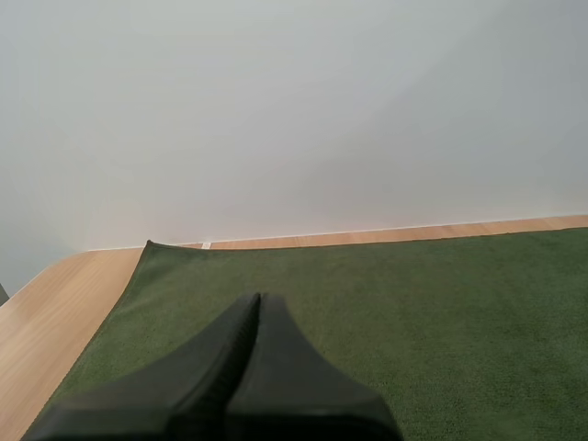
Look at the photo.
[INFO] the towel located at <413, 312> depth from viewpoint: 0.34 meters
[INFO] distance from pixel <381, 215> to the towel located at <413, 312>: 0.18 meters
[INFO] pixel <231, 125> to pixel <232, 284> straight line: 0.19 meters
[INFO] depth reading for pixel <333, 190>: 0.47 meters
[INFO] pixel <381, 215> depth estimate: 0.49 meters
